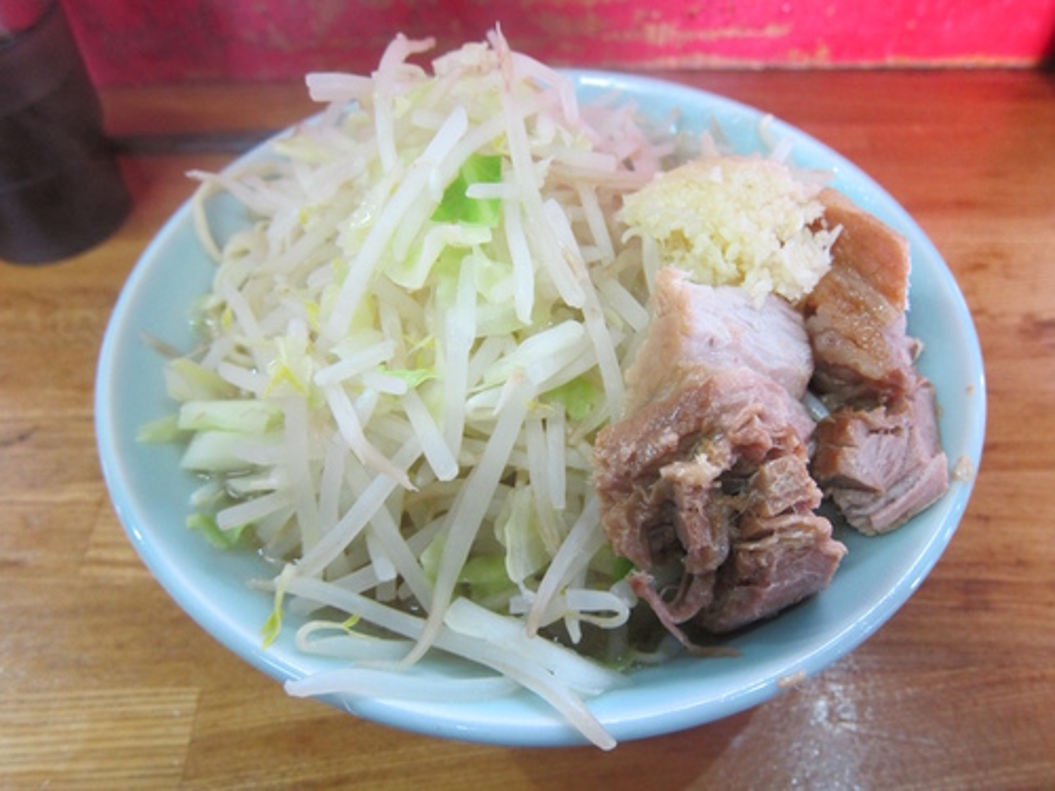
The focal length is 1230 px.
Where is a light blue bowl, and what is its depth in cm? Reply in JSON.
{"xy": [646, 692], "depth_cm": 27.2}
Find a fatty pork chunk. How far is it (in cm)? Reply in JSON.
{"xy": [714, 462], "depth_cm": 26.7}
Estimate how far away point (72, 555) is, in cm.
37.0
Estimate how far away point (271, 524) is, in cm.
32.0
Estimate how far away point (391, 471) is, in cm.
29.9
